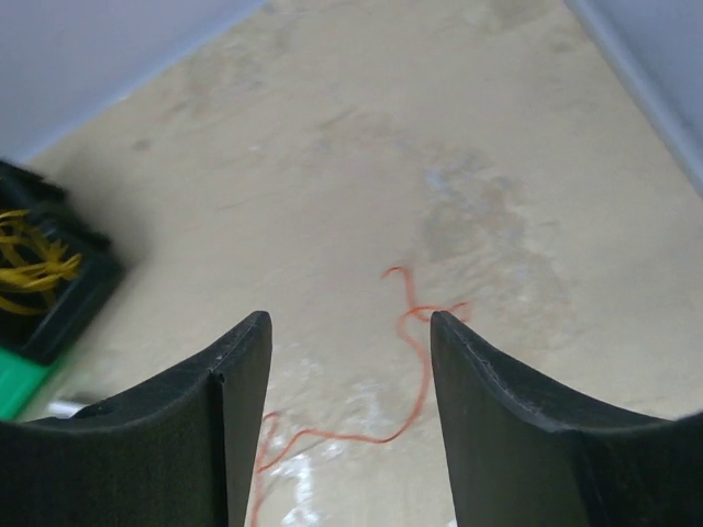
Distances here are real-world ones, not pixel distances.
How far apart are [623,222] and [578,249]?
35 millimetres

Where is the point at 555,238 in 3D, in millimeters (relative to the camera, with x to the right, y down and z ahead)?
(146, -18, 341)

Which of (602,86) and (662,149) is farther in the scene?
(602,86)

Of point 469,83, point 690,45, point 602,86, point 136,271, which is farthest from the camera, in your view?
point 136,271

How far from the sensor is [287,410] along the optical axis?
381 mm

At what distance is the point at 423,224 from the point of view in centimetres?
37.6

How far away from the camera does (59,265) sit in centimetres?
47.7

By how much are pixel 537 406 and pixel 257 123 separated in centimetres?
42.2

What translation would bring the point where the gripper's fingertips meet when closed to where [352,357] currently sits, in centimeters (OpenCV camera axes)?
(0.1, 5.6, 22.3)

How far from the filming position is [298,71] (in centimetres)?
44.7

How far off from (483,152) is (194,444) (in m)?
0.341

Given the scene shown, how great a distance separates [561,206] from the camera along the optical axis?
0.344 meters

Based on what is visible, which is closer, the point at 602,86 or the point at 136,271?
the point at 602,86

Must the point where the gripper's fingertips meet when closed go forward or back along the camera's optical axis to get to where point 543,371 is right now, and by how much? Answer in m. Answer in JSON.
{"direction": "forward", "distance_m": 0.176}

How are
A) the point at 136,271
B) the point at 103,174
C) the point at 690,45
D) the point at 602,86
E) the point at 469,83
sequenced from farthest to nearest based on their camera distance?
the point at 103,174
the point at 136,271
the point at 469,83
the point at 602,86
the point at 690,45

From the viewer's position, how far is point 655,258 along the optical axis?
31.8 cm

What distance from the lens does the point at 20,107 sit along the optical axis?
1.631 feet

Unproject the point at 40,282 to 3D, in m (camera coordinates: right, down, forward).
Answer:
(-0.297, 0.018, 0.452)

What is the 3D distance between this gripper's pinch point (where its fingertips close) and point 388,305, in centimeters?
22.4

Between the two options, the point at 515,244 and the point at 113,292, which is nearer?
the point at 515,244

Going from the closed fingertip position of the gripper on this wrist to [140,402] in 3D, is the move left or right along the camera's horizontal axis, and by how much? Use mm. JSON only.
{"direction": "left", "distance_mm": 34}

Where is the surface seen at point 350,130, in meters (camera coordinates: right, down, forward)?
(0.000, -0.115, 0.415)

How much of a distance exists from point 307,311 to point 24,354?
26.1 cm

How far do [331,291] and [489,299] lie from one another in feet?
0.409

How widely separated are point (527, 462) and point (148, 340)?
0.431 metres

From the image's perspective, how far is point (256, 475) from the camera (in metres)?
0.378

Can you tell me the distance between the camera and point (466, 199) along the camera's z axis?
0.369 meters
